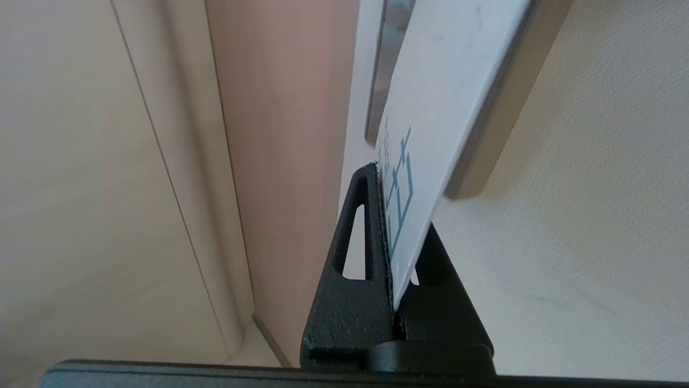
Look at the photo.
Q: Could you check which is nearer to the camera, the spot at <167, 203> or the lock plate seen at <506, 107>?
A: the lock plate seen at <506, 107>
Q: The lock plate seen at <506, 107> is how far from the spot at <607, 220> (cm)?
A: roughly 5.6 centimeters
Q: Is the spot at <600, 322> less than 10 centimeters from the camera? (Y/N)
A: N
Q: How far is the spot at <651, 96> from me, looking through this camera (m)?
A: roughly 0.103 meters
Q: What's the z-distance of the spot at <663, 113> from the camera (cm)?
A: roughly 10.2 centimeters
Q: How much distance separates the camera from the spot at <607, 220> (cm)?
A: roughly 12.7 centimeters
